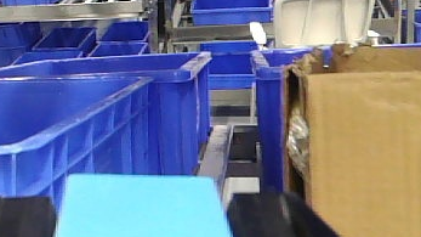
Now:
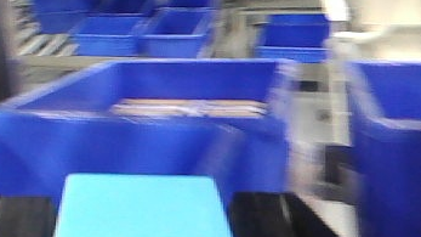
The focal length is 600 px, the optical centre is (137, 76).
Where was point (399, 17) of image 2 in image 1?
[317, 38]
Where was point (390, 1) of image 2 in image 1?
[308, 23]
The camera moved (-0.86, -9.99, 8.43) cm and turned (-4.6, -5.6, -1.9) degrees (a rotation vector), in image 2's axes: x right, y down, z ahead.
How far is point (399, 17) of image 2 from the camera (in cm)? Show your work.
In image 1: (317, 38)
Lens distortion: small
With the camera's turn undone = (317, 38) rotated by (4.6, 5.6, 1.9) degrees = (387, -6)
Disparity in y = -6 - 17 = -23 px
Pixels from centre = -6 - 76 = -82 px
Depth = (focal length * move down - pixels from centre * move ahead) / disparity = (600 * (-9.99) - (-82) * 8.43) / (-23) = (-5994 - (-691.26)) / (-23) = -5302.74 / (-23) = 230.6 cm
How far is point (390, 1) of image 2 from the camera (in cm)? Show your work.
In image 1: (308, 23)
Lens distortion: small
With the camera's turn undone = (308, 23) rotated by (4.6, 5.6, 1.9) degrees = (378, -22)
Disparity in y = -22 - 1 = -23 px
Pixels from centre = -22 - 76 = -98 px
Depth = (focal length * move down - pixels from centre * move ahead) / disparity = (600 * (-9.99) - (-98) * 8.43) / (-23) = (-5994 - (-826.14)) / (-23) = -5167.86 / (-23) = 224.7 cm
